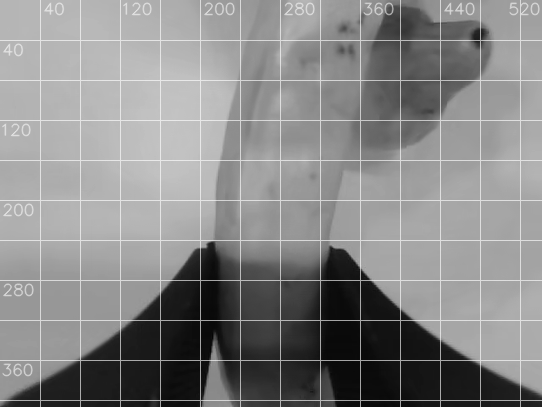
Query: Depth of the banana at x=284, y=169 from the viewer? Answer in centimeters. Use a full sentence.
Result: The banana at x=284, y=169 appears at a camera distance of 9.4cm.
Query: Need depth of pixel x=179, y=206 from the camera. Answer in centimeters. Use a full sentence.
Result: The z-distance from the camera to pixel x=179, y=206 is 24.9cm.
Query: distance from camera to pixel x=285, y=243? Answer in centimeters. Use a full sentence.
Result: Looking through the camera, pixel x=285, y=243 is about 9.6cm away.
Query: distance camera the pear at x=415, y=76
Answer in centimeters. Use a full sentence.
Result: The pear at x=415, y=76 sits 18.4cm from the camera.
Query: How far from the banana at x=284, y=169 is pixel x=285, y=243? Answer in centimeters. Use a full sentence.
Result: As the crow flies, pixel x=285, y=243 to the banana at x=284, y=169 is 1.7cm.
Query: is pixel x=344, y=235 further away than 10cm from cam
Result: Yep.
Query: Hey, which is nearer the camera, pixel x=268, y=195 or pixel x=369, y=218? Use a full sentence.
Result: Of pixel x=268, y=195 and pixel x=369, y=218, the camera is closer to pixel x=268, y=195.
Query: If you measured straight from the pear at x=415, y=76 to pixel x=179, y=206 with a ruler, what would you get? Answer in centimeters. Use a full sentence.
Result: The pear at x=415, y=76 and pixel x=179, y=206 are 14.8cm apart.
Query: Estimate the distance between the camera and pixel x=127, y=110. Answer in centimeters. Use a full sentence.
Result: The scene depth at pixel x=127, y=110 is 22.6cm.
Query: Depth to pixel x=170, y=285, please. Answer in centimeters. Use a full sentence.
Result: The camera sees pixel x=170, y=285 at a depth of 9.4cm.
